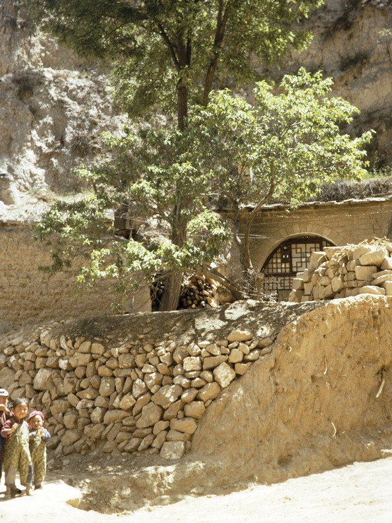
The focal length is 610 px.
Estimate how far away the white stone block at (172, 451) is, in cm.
685.2
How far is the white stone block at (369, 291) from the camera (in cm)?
771.1
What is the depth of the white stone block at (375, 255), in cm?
796.9
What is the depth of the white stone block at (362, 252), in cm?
810.2
